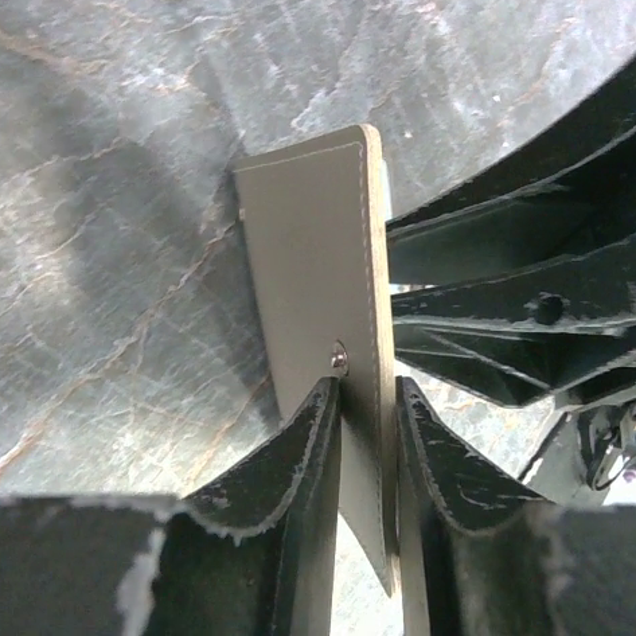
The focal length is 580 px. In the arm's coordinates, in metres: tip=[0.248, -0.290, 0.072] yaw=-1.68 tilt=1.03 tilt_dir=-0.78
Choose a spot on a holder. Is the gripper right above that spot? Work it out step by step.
Holder: at (312, 248)
Where the gripper would land: (228, 352)
Gap right in the picture ≈ -0.005 m (as if seen from straight overhead; perspective puts the point's pixel right of the landing spot)
Gap up in the picture ≈ 0.036 m
Picture right, in the arm's axes = (cos(yaw), sin(yaw)) = (cos(-1.68), sin(-1.68)) = (-0.109, -0.994)
Picture up, in the arm's axes = (-sin(yaw), cos(yaw)) = (0.994, -0.109)
Move = gap right * picture right + gap up * picture up = -0.005 * (-0.109, -0.994) + 0.036 * (0.994, -0.109) = (0.036, 0.001) m
Target = tip + move = (0.248, -0.290) + (0.036, 0.001) = (0.284, -0.289) m
Length of the move = sqrt(0.036^2 + 0.001^2) = 0.036 m
Lined up (within 0.02 m)? 0.036 >= 0.02, so no
